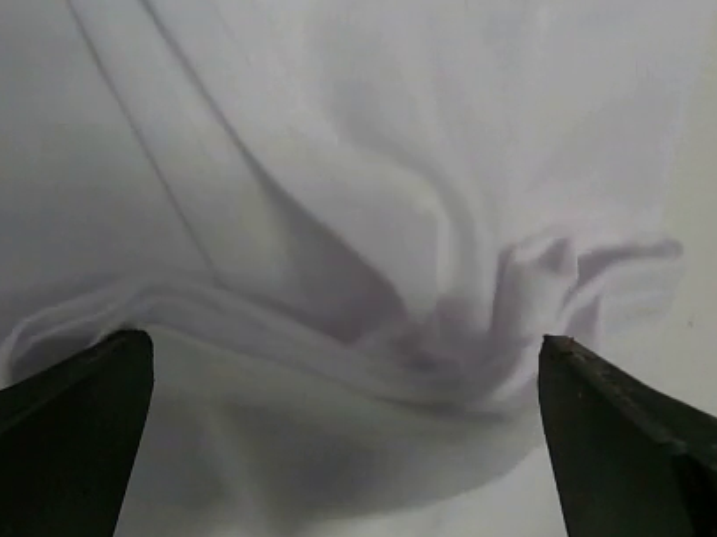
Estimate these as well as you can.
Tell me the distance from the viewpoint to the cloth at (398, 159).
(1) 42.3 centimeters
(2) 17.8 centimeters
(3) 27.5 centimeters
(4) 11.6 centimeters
(2)
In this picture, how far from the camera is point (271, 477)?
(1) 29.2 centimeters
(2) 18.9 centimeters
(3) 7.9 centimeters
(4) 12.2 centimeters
(2)
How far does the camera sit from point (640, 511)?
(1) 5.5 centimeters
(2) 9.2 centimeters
(2)
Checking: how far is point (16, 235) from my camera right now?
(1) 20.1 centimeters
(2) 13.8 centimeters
(2)
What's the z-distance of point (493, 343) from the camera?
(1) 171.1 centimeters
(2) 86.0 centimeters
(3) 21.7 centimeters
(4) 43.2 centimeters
(3)
